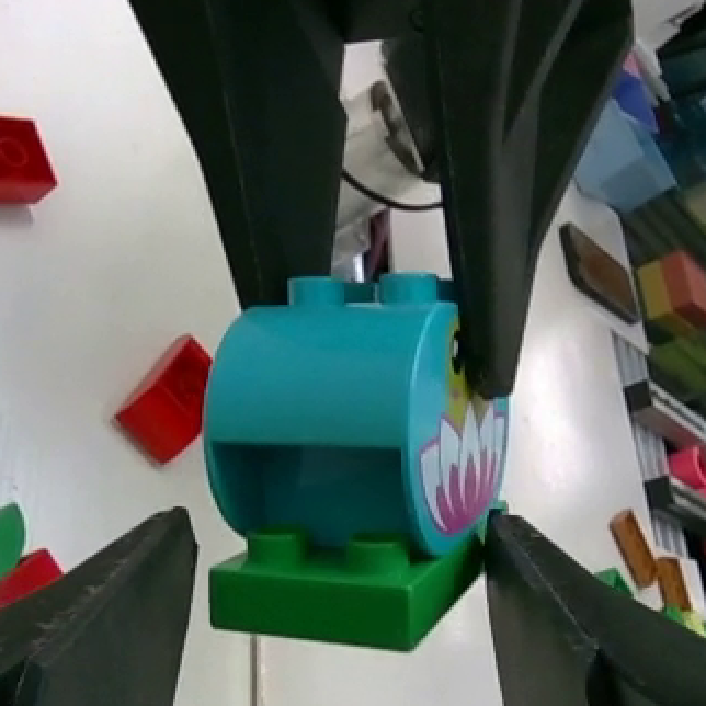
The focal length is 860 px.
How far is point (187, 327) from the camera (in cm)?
43.7
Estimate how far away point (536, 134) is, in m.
0.15
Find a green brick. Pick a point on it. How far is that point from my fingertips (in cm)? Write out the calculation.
Where the fingertips would meet: at (335, 536), depth: about 14.9 cm
Green brick: at (369, 593), depth: about 11.8 cm
Ahead = object depth - fingertip depth = 11.8 - 14.9 = -3.1 cm
Right of the fingertips: about 0.6 cm
Down from the fingertips: about 0.4 cm
Straight-line distance = sqrt(ahead^2 + right^2 + down^2) = sqrt((-3.1)^2 + 0.6^2 + 0.4^2) = 3.2 cm
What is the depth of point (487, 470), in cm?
15.5
